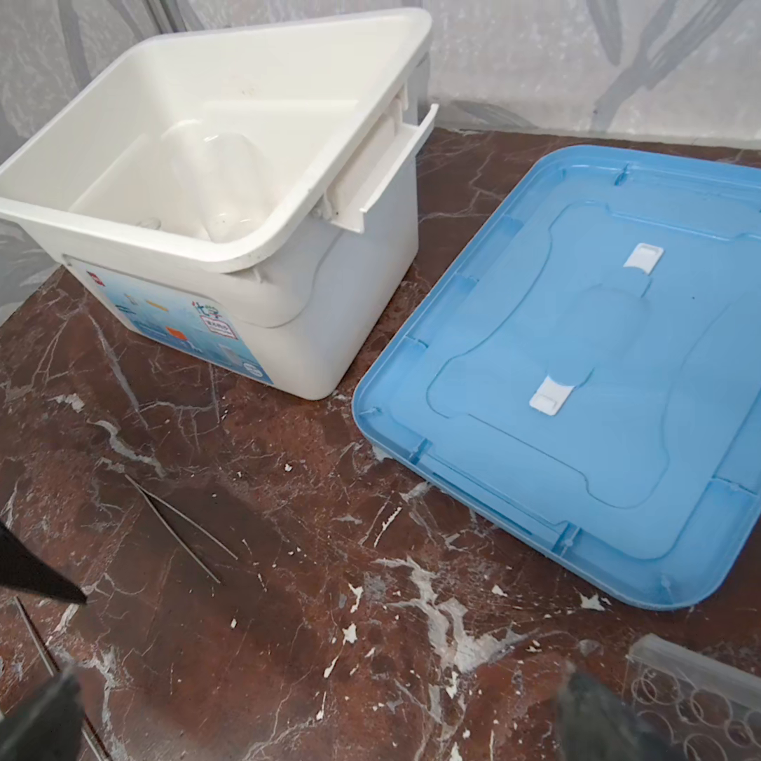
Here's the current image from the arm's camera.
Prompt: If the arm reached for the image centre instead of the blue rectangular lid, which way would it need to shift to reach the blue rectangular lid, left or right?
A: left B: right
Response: B

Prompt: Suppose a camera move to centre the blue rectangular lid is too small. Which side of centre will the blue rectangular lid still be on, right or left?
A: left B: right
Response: B

